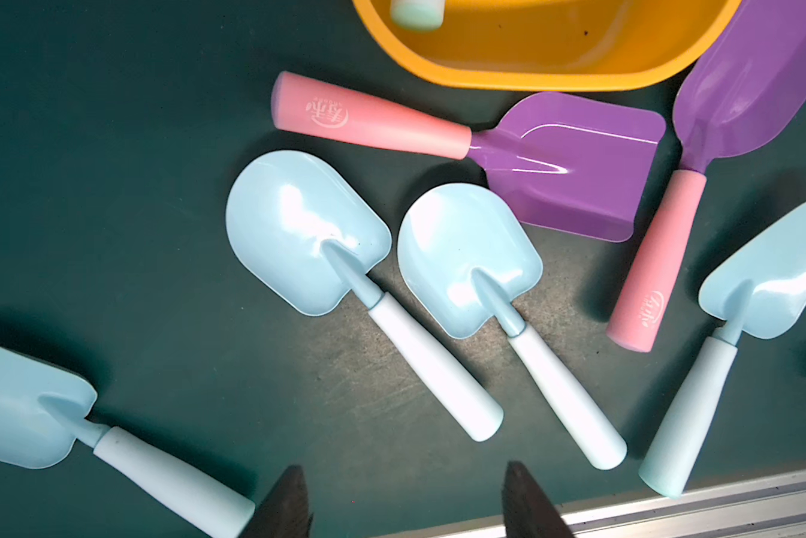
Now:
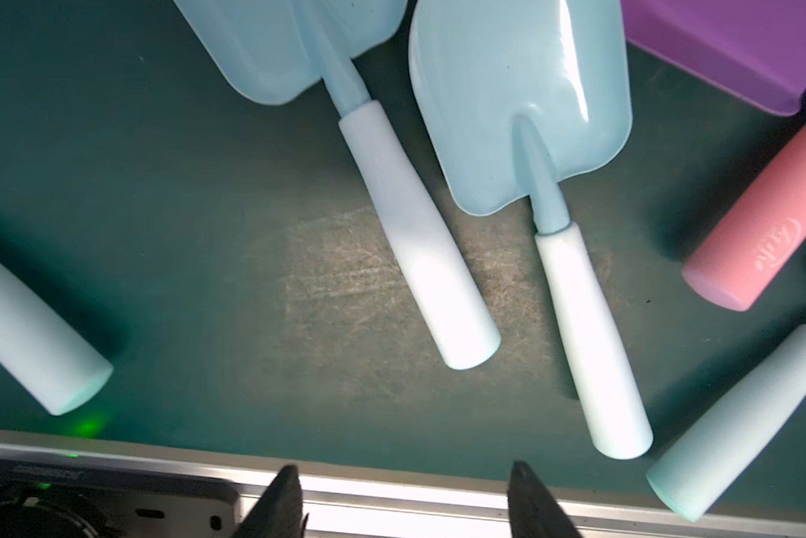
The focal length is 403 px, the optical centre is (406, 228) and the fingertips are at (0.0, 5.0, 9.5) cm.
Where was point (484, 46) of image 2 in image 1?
[442, 247]
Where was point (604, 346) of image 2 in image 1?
[572, 395]
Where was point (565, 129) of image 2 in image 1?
[504, 273]
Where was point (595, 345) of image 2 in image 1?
[566, 396]
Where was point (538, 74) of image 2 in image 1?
[477, 250]
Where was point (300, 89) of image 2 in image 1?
[339, 300]
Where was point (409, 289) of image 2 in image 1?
[435, 392]
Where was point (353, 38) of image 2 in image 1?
[364, 261]
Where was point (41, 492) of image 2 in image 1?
out of view
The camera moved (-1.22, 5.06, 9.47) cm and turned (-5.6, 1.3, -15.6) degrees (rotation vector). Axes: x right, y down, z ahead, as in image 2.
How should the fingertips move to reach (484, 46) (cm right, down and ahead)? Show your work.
Match in image 1: (442, 247)
Lens distortion: small, but non-square pixels can throw off triangulation
Depth ~ 13.8 cm
Right of the camera ~ 2.7 cm
Down from the camera ~ -5.9 cm
From the fingertips = (right, down, depth) - fingertips = (2.7, -5.9, 13.8) - (0.0, 5.0, 9.5) = (2.7, -10.9, 4.3) cm
Would closing now pinch that exact spot? no
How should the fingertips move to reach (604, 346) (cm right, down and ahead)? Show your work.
Match in image 1: (572, 395)
Lens distortion: small
Without the rotation = (572, 395) rotated by (5.6, -1.3, 15.6) degrees = (512, 385)
Disparity in x = 512 - 604 = -92 px
Pixels from centre = 512 - 406 = 106 px
Depth = (focal length * move right - pixels from centre * move ahead) / disparity = (403 * (-1.22) - 106 * 9.47) / (-92) = (-491.66 - 1003.82) / (-92) = -1495.48 / (-92) = 16.3 cm
Right of the camera ~ 8.0 cm
Down from the camera ~ 4.4 cm
From the fingertips = (right, down, depth) - fingertips = (8.0, 4.4, 16.3) - (0.0, 5.0, 9.5) = (8.0, -0.6, 6.8) cm
Would closing now pinch that exact spot? no
